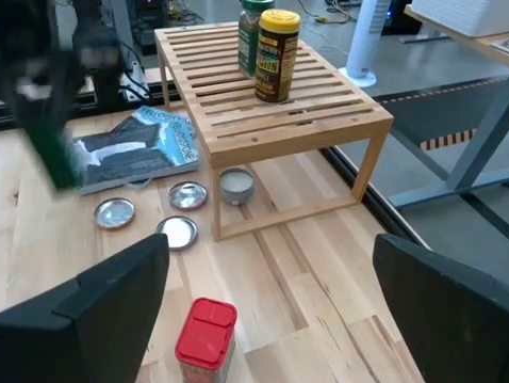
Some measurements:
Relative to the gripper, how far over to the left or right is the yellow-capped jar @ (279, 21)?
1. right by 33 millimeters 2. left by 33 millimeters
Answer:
1
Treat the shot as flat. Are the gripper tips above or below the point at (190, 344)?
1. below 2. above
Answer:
2
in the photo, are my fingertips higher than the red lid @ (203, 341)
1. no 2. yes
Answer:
2
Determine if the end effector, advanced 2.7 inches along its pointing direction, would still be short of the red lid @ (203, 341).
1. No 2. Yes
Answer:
2
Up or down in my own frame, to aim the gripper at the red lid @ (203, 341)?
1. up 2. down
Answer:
2
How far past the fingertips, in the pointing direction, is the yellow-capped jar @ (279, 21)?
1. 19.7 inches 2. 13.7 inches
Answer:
2
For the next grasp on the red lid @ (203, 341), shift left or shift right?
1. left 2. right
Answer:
1
